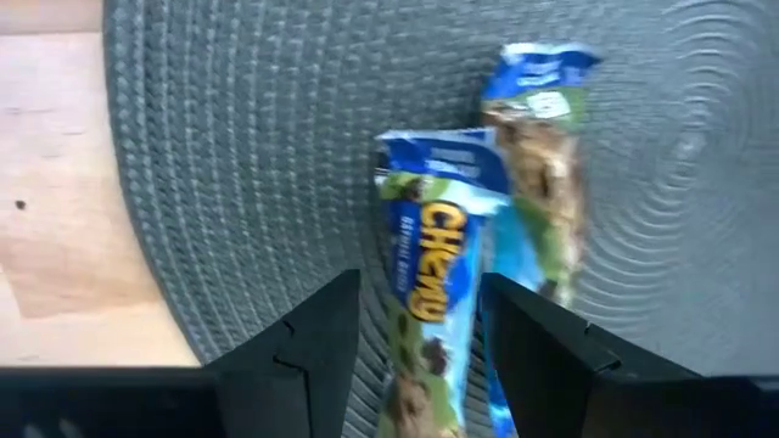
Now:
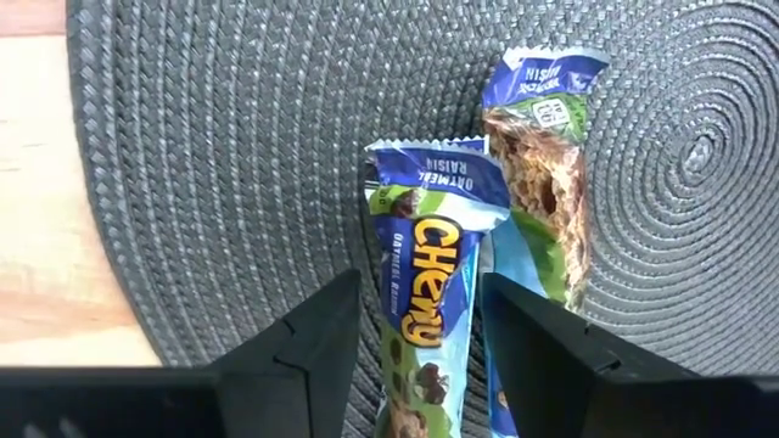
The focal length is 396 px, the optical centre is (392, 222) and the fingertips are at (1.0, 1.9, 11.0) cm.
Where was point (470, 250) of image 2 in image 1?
[474, 232]
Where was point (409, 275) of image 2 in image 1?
[416, 254]
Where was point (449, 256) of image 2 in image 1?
[455, 237]
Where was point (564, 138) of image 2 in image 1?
[561, 128]
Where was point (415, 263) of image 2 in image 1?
[422, 243]
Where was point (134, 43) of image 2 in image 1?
[163, 38]
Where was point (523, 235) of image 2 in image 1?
[523, 219]
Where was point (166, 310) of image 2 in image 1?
[189, 287]
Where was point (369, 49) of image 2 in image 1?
[379, 44]
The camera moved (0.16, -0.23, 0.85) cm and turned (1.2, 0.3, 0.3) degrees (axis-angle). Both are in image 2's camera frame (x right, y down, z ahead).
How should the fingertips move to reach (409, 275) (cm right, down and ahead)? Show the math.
In image 1: (416, 254)
Lens distortion: small
With the camera's turn undone = (416, 254) rotated by (-1.2, -0.3, -0.3) degrees = (414, 262)
Disparity in y = 262 - 275 = -13 px
Pixels from centre = 262 - 222 = 40 px
Depth = (focal length × move down - pixels from centre × move ahead) / disparity = (396 × (-0.23) - 40 × 0.85) / (-13) = (-91.08 - 34) / (-13) = -125.08 / (-13) = 9.6 cm
Right of the camera = (x - centre x) × depth / focal length = (409 - 392) × 9.6 / 396 = 0.4 cm
Down from the camera = (y - centre y) × depth / focal length = (275 - 222) × 9.6 / 396 = 1.3 cm
Offset = (right, down, depth) - fingertips = (0.4, 1.3, 9.6) - (1.0, 1.9, 11.0) = (-0.6, -0.6, -1.4) cm
Between the fingers? maybe
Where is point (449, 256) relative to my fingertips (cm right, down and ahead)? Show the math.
In image 1: (455, 237)
Lens distortion: small
With the camera's turn undone = (455, 237) rotated by (-1.2, -0.3, -0.3) degrees = (453, 245)
Disparity in y = 245 - 256 = -11 px
Pixels from centre = 245 - 222 = 23 px
Depth = (focal length × move down - pixels from centre × move ahead) / disparity = (396 × (-0.23) - 23 × 0.85) / (-11) = (-91.08 - 19.55) / (-11) = -110.63 / (-11) = 10.1 cm
Right of the camera = (x - centre x) × depth / focal length = (449 - 392) × 10.1 / 396 = 1.5 cm
Down from the camera = (y - centre y) × depth / focal length = (256 - 222) × 10.1 / 396 = 0.9 cm
Offset = (right, down, depth) - fingertips = (1.5, 0.9, 10.1) - (1.0, 1.9, 11.0) = (0.5, -1.0, -0.9) cm
Between the fingers? maybe
